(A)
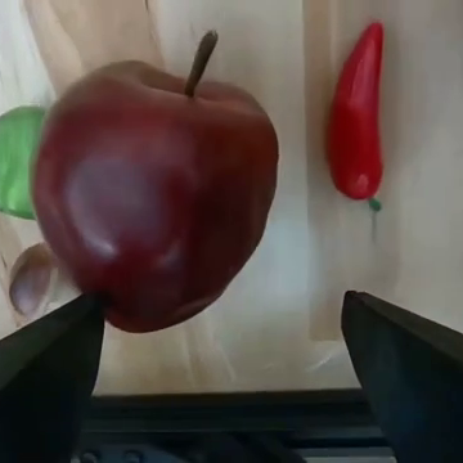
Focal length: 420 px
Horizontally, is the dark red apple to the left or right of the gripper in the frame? Left.
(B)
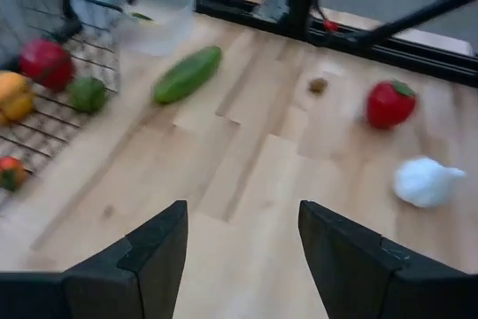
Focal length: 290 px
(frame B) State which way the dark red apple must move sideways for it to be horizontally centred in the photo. Right.
